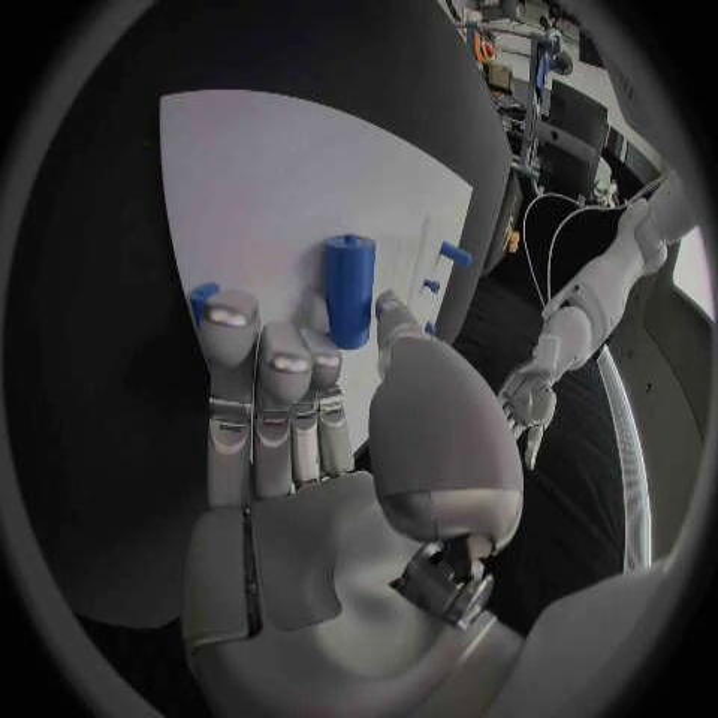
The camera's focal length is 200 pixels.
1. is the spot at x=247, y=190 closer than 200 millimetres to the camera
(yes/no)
Yes.
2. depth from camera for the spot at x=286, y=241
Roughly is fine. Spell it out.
One hundred seven millimetres.
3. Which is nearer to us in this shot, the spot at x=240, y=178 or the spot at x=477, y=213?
The spot at x=240, y=178.
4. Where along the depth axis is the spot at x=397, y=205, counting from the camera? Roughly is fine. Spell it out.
One hundred fifty-five millimetres.
